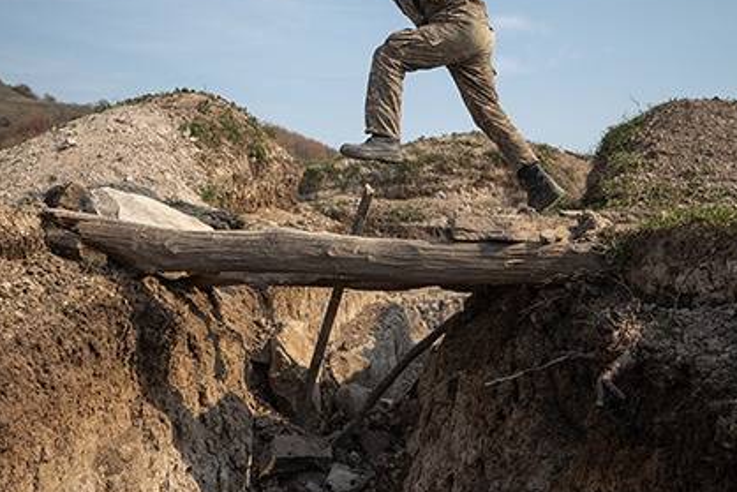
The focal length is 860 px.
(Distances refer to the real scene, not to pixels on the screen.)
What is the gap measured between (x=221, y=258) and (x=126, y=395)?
1.09 m

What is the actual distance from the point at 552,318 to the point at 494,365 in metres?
0.54

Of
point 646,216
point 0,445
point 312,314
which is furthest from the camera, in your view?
point 312,314

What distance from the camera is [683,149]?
27.4 ft

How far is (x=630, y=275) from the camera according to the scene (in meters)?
5.19

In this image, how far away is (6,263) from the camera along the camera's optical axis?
5386mm

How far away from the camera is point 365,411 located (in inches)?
277

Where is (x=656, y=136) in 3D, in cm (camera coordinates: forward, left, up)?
(881, -294, 112)

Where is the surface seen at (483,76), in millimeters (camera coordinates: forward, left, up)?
(7210, -969, 1421)

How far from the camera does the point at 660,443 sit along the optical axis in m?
4.07

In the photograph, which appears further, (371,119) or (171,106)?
(171,106)

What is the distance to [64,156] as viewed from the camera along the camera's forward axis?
29.4ft

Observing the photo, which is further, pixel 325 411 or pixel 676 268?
pixel 325 411

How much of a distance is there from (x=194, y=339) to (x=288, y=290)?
252cm

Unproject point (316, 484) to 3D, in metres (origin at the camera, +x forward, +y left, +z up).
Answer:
(6.46, 0.39, -1.76)

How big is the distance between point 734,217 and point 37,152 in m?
7.13

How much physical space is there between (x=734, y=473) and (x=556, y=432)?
5.44ft

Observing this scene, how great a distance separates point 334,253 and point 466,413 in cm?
138

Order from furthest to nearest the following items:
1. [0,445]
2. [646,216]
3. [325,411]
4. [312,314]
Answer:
[312,314]
[325,411]
[646,216]
[0,445]

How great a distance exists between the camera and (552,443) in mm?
5033

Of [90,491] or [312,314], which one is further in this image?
[312,314]

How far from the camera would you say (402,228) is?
470 inches

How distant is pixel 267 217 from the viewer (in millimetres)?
9790
